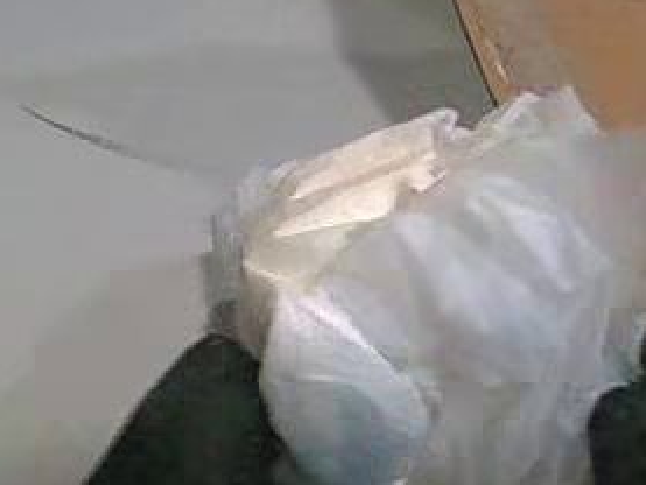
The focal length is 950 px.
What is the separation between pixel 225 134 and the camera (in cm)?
17.1

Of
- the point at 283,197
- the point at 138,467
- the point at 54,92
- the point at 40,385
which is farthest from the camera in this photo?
the point at 54,92

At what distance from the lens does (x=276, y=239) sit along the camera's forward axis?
0.305 ft

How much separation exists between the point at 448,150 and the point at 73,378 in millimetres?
61

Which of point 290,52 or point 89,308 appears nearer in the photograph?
point 89,308

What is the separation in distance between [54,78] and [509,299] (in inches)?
4.99

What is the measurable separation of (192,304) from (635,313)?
0.07 meters

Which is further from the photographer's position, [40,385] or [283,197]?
[40,385]

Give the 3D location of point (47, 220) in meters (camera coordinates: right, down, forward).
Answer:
(-0.044, -0.003, 0.153)

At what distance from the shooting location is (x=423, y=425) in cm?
8.4

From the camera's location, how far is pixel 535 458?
86mm

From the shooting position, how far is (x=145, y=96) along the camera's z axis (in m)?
0.18

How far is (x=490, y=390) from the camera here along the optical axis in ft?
0.28

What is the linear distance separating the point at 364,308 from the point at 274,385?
0.035ft

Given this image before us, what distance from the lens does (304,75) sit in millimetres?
184

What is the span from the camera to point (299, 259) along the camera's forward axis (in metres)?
0.09

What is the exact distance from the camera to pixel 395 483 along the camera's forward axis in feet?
0.29

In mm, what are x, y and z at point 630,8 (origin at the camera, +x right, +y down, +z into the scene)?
(50, -38, 154)

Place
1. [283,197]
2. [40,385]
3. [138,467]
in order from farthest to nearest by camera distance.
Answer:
[40,385]
[283,197]
[138,467]

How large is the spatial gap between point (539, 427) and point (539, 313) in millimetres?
11

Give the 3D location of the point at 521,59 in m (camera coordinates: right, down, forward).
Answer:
(0.029, -0.026, 0.137)

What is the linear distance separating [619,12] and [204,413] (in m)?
0.11
